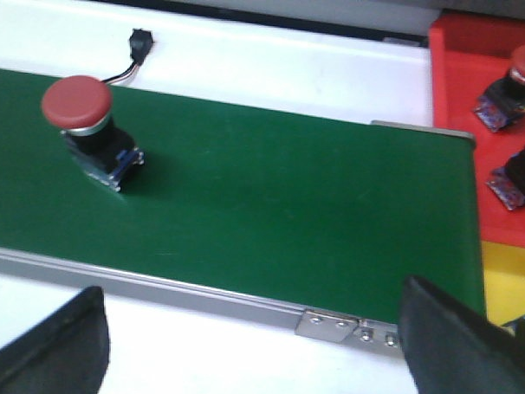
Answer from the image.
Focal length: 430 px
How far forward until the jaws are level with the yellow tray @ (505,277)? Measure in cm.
Roughly 19.9 centimetres.
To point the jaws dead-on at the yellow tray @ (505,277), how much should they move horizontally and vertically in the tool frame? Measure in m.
0.197 metres right, 0.107 metres down.
